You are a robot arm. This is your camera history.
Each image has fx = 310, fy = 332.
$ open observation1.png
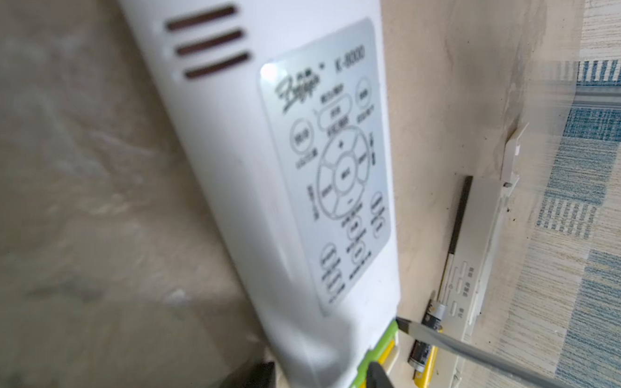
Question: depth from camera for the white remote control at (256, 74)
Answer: Maybe 53 mm.

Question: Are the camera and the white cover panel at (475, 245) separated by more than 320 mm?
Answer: Nope.

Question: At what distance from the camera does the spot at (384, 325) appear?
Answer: I'd estimate 120 mm.

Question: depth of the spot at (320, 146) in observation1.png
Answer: I'd say 67 mm.

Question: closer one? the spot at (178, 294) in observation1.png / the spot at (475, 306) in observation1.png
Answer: the spot at (178, 294) in observation1.png

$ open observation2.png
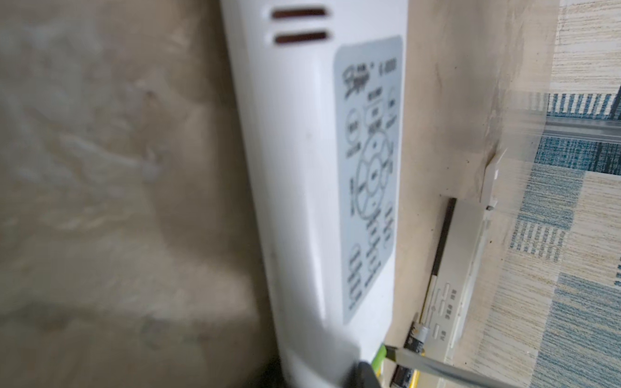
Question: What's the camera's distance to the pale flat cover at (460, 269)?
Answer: 200 mm.

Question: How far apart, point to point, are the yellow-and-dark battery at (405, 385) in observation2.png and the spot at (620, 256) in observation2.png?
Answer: Estimated: 678 mm.

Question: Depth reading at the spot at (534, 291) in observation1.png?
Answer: 646 mm, roughly.

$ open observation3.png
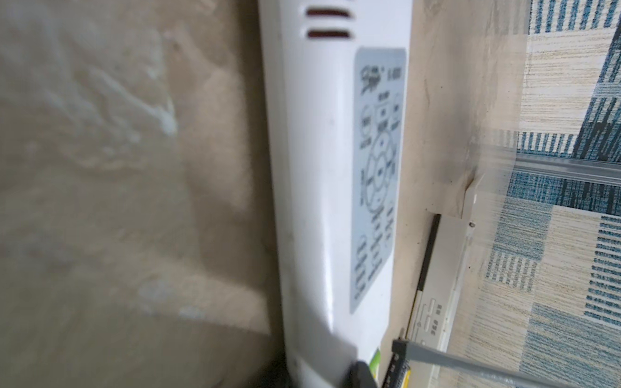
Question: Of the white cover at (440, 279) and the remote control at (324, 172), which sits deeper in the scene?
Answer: Farther: the white cover

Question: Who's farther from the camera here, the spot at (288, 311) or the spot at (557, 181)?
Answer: The spot at (557, 181), I'd say.

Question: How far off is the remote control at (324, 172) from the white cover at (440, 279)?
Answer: Estimated: 176 mm.

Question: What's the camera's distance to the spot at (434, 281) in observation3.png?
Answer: Maybe 207 mm.

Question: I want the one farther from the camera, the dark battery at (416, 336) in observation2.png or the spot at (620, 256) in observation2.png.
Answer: That's the spot at (620, 256) in observation2.png.

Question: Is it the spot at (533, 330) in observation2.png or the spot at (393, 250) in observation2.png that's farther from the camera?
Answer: The spot at (533, 330) in observation2.png is farther.

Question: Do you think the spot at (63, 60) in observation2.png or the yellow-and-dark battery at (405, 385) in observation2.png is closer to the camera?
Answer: The spot at (63, 60) in observation2.png is in front.

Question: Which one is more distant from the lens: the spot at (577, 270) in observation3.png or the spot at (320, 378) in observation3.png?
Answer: It would be the spot at (577, 270) in observation3.png.

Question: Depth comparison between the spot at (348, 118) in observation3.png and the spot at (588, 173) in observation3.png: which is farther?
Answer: Farther: the spot at (588, 173) in observation3.png

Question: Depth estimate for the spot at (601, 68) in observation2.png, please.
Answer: 543 mm from the camera.

